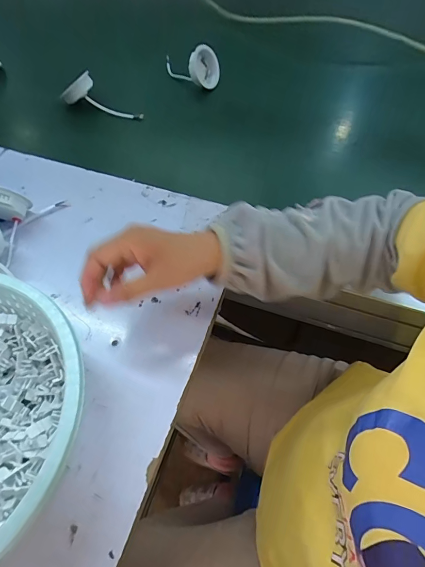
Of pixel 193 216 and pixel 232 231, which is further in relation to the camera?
pixel 193 216

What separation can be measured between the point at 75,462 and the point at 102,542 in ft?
0.230

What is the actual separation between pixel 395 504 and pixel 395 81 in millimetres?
910

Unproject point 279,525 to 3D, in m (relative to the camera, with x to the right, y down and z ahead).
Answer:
(0.069, 0.249, 0.356)

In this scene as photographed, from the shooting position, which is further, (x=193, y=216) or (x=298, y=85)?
(x=298, y=85)

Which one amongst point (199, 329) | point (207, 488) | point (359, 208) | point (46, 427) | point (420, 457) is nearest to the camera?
point (420, 457)

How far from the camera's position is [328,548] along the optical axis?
0.271 metres

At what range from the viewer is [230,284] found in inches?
13.40

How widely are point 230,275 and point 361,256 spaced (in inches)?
4.90

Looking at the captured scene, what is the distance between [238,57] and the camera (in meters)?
0.868

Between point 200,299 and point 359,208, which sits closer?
point 359,208

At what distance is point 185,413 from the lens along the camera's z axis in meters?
0.546

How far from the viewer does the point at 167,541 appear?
471 mm

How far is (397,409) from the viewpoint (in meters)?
0.216

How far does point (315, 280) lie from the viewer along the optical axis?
33.8 centimetres

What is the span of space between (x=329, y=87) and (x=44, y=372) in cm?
88.5

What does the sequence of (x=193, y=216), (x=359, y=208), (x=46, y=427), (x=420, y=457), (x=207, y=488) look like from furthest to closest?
(x=207, y=488)
(x=193, y=216)
(x=359, y=208)
(x=46, y=427)
(x=420, y=457)

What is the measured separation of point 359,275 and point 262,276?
0.316 ft

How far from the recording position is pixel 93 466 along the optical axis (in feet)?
1.069

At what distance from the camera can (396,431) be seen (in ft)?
0.683

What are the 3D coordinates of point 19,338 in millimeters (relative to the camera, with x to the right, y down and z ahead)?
(-186, 52, 331)

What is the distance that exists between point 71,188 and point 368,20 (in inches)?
29.05

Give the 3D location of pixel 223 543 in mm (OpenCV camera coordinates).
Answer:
(16, 354, 470)
